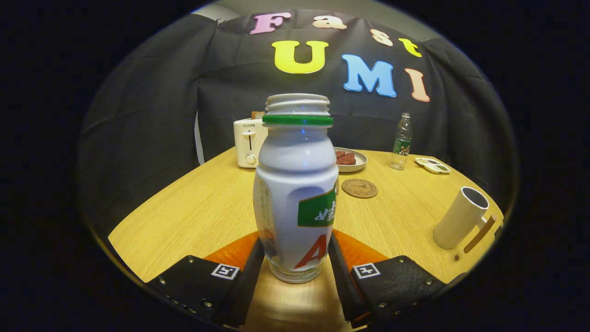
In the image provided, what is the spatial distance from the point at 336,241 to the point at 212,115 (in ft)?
2.86

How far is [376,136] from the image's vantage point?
740 mm

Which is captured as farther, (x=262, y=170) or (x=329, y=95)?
(x=329, y=95)

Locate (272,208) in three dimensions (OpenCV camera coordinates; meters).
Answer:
(-0.015, 0.024, 0.082)

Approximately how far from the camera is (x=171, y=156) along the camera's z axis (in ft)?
1.84

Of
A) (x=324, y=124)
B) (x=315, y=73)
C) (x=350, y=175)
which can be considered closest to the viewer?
(x=324, y=124)

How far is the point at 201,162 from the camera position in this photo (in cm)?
80.3

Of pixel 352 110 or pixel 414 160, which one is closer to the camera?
pixel 414 160

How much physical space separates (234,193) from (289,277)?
251mm

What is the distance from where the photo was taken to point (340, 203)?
29.5 cm

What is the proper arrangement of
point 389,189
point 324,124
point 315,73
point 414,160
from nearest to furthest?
point 324,124, point 389,189, point 414,160, point 315,73

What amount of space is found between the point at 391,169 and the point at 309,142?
477 mm

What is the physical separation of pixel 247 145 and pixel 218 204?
7.62 inches

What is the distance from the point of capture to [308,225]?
0.277 ft

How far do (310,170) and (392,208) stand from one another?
281 millimetres

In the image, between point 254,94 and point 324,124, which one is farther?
point 254,94

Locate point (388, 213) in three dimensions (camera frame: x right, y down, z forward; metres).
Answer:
(0.177, 0.094, 0.252)

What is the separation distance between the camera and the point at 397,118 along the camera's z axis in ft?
2.28

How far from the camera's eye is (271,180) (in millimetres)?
77

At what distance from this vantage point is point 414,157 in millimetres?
590

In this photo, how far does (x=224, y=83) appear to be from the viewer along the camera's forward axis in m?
0.60

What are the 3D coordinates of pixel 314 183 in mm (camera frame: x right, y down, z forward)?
(8, 7, 76)

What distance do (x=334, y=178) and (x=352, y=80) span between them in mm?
824
